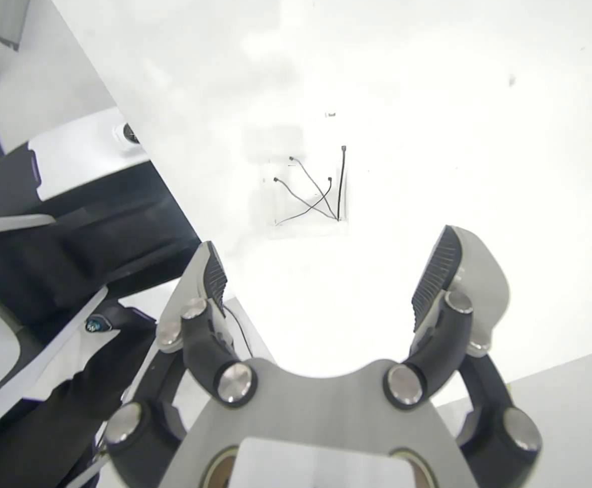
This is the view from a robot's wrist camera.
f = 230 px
the surface at x=420, y=68 distance from lens: 21 centimetres
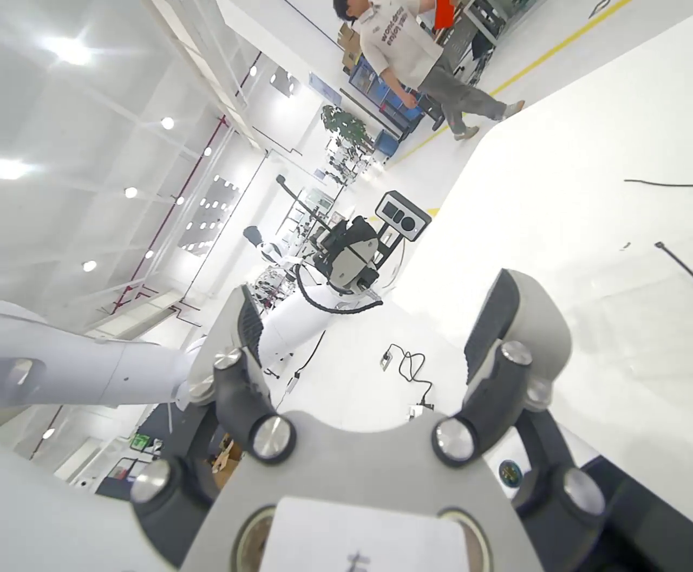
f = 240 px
the table located at x=541, y=189 distance from lens: 42 centimetres
